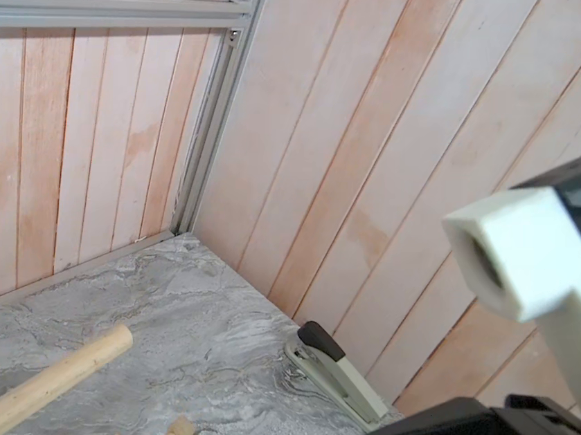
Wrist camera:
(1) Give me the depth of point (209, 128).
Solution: about 0.777 m
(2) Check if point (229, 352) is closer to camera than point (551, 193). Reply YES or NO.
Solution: NO
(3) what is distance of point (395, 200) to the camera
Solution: about 0.705 m
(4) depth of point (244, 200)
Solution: about 0.809 m
